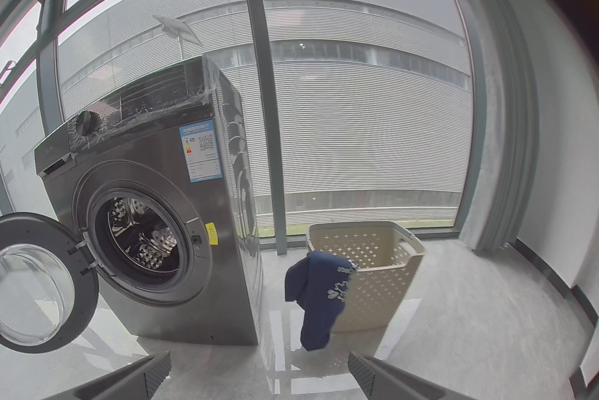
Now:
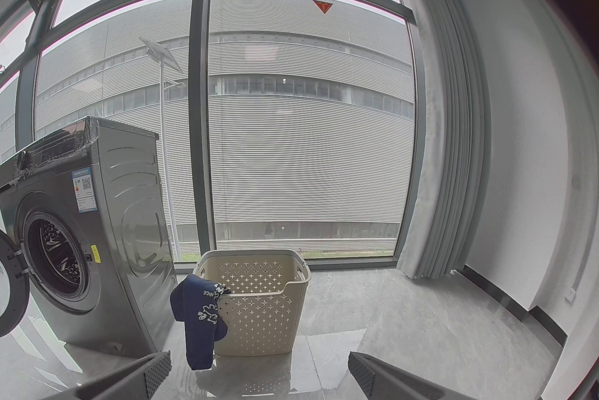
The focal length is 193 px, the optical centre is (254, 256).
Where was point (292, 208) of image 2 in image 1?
[365, 177]
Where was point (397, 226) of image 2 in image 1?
[455, 195]
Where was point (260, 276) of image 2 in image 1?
[357, 249]
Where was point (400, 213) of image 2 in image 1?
[459, 183]
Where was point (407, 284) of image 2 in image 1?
[471, 255]
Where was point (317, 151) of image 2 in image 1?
[388, 118]
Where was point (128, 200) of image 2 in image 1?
[238, 168]
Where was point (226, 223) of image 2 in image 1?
[297, 194]
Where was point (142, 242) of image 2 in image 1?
[248, 217]
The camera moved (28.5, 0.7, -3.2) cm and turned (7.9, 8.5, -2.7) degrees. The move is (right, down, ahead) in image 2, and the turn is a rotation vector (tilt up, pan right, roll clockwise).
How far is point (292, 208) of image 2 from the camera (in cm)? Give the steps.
Same point in image 1: (365, 177)
Lens distortion: too large to triangulate
Depth ≈ 121.2 cm
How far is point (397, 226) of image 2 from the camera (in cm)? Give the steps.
Same point in image 1: (455, 195)
Lens distortion: too large to triangulate
Depth ≈ 129.6 cm
